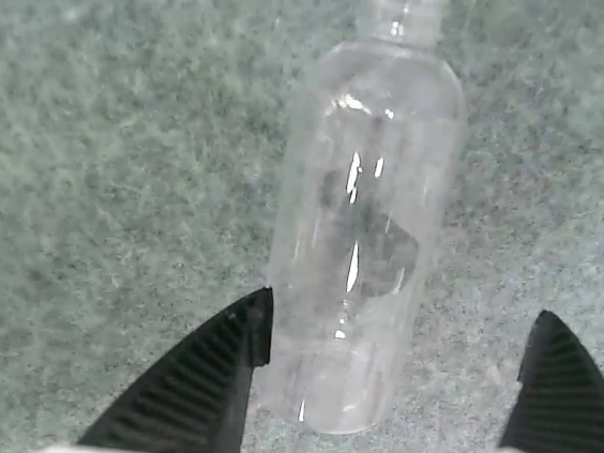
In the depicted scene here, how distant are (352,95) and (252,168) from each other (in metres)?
0.034

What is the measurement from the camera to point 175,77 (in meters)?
0.126

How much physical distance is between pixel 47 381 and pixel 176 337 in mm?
41

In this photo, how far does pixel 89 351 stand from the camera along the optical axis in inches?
5.95

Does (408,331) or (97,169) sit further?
(408,331)

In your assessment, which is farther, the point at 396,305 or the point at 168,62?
the point at 396,305

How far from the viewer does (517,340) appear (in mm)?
168

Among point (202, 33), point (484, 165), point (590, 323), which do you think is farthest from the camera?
point (590, 323)

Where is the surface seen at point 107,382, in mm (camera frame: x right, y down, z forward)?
(-61, 49, 156)

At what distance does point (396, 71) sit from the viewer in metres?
0.127

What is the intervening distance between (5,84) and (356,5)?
89 mm

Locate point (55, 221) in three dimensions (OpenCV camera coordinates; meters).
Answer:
(-0.067, -0.001, 0.136)

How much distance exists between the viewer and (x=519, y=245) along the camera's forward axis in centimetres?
15.5

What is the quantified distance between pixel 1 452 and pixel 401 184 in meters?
0.153

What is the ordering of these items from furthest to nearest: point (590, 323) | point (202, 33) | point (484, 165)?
point (590, 323), point (484, 165), point (202, 33)

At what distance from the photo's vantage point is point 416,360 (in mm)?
166

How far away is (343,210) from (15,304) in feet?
0.322

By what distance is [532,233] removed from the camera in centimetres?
15.3

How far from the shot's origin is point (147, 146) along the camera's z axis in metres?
0.131

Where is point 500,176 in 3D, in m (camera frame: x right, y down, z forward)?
(0.060, -0.015, 0.145)

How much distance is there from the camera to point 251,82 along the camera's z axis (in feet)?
0.420

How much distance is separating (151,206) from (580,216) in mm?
133

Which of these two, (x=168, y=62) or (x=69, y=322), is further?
(x=69, y=322)
